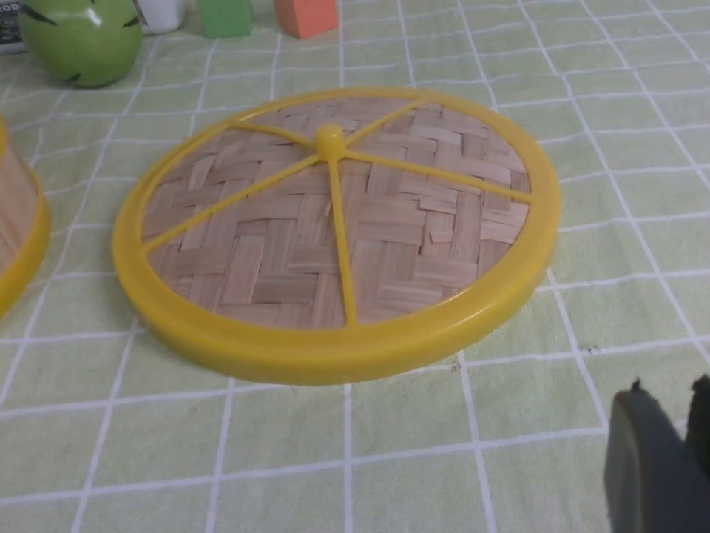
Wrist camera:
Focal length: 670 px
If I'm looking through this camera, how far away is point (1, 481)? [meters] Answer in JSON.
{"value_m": 0.268}
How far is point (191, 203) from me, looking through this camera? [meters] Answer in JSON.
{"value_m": 0.343}
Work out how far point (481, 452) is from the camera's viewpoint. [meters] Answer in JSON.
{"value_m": 0.247}
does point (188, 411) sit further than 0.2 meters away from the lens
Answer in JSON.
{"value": true}
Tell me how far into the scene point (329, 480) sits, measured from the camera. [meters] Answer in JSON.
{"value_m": 0.248}
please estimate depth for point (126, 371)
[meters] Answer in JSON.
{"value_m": 0.300}
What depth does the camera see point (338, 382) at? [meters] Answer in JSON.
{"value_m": 0.278}
